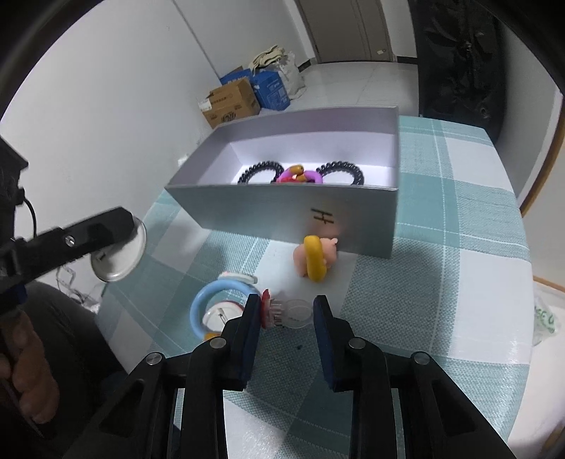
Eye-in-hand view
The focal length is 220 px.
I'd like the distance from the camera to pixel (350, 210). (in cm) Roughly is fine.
11 cm
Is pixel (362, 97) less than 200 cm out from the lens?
yes
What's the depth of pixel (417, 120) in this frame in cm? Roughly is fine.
20 cm
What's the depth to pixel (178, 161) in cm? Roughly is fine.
99 cm
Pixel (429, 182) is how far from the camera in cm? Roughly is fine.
15 cm
